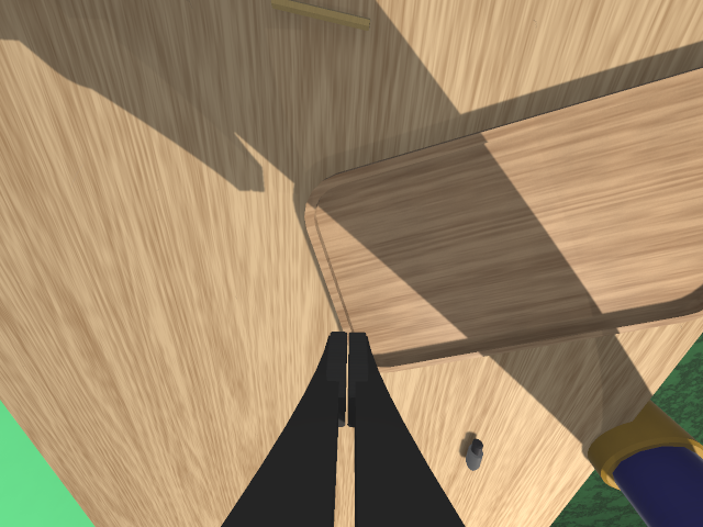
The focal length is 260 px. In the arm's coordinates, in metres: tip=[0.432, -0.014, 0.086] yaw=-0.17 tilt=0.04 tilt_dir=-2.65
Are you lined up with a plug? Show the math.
Plug: at (475, 455)
Going straight down, the gripper lands at: (353, 271)
Error right in the image ≈ 0.131 m
Error up in the image ≈ -0.202 m
Image right, in the arm's axes = (cos(yaw), sin(yaw)) = (cos(-0.17), sin(-0.17)) = (0.986, -0.169)
Image up, in the arm's axes = (-sin(yaw), cos(yaw)) = (0.169, 0.986)
Move = error right * image right + error up * image up = 0.131 * (0.986, -0.169) + (-0.202) * (0.169, 0.986) = (0.095, -0.221) m
Target = tip + move = (0.432, -0.014) + (0.095, -0.221) = (0.527, -0.235) m
Length of the move = sqrt(0.095^2 + (-0.221)^2) = 0.241 m
Lined up (within 0.02 m)? 0.241 >= 0.02, so no
